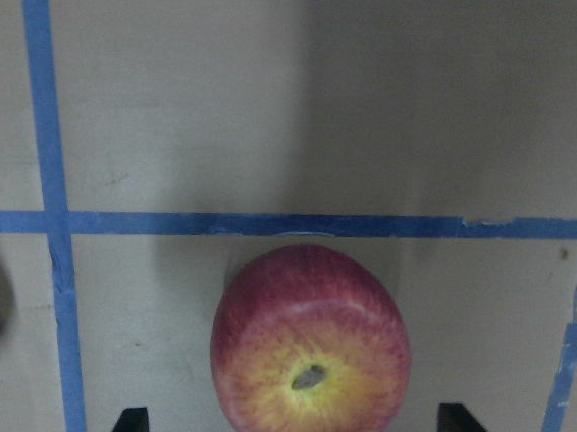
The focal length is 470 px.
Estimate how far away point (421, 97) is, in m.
0.191
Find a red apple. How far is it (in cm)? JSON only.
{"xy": [310, 359], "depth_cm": 15.6}
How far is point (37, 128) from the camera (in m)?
0.189
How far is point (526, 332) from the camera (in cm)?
22.4
